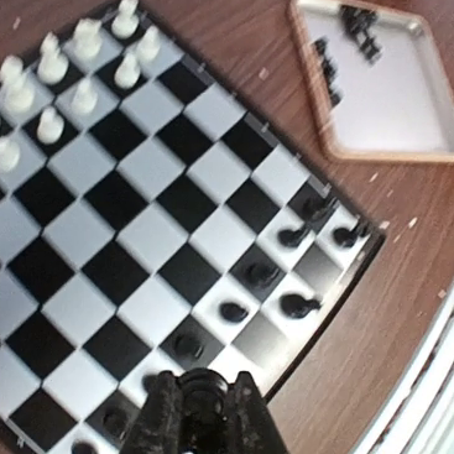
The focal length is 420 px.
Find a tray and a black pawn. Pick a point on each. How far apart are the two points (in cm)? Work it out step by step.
Tray: at (396, 113), depth ≈ 36.0 cm
Black pawn: at (297, 307), depth ≈ 25.3 cm
Difference in the image plane ≈ 18.7 cm
Depth difference = 36.0 − 25.3 = 10.7 cm
Total distance = √(difference in the image plane² + depth difference²) = √(18.7² + 10.7²) = 21.5 cm
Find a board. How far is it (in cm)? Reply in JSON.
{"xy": [97, 254], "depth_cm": 23.9}
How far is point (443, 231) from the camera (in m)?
0.33
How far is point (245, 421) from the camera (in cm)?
6.9
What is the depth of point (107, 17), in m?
0.30
